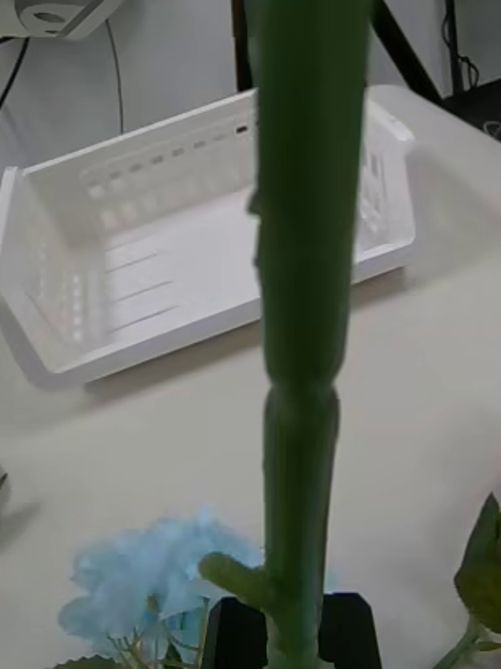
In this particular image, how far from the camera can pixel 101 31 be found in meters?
1.981

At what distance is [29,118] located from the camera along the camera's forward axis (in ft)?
6.851

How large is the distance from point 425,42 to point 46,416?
7.311 ft

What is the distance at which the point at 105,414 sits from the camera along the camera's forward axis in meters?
0.529

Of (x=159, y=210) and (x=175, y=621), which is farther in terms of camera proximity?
(x=159, y=210)

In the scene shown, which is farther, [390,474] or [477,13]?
[477,13]

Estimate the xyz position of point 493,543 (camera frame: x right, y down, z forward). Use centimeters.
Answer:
(12.3, 10.6, 32.1)

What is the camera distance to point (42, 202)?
2.259ft

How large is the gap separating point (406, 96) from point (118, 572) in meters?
0.741

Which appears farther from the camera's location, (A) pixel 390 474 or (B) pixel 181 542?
(A) pixel 390 474

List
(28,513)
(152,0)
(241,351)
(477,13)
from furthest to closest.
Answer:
(477,13), (152,0), (241,351), (28,513)

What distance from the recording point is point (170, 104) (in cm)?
216.6

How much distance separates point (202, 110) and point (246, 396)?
0.345 m

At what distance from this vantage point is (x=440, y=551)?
1.203ft

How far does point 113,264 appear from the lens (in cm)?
69.0

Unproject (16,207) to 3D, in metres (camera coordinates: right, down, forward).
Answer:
(-0.227, -0.124, 0.621)

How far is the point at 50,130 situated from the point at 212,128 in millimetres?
1633

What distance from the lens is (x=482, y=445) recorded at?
411 millimetres

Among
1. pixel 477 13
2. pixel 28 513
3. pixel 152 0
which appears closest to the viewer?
pixel 28 513

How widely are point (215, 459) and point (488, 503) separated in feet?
0.623

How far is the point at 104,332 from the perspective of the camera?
0.600 meters

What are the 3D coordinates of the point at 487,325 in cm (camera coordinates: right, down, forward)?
(18.5, -0.7, 48.9)
